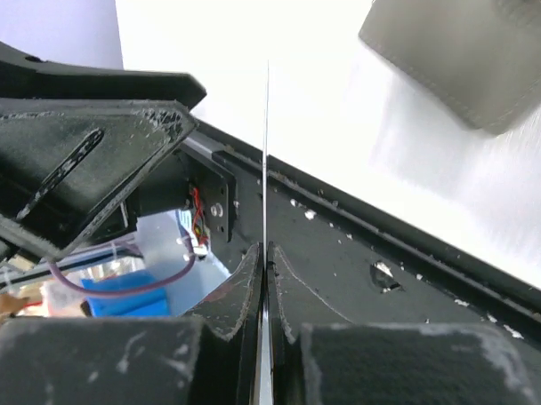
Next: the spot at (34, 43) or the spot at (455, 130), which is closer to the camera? the spot at (455, 130)
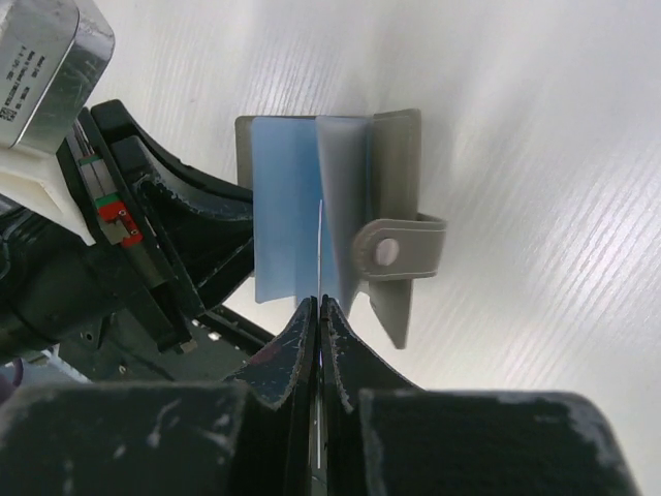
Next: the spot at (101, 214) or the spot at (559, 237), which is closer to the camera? the spot at (101, 214)
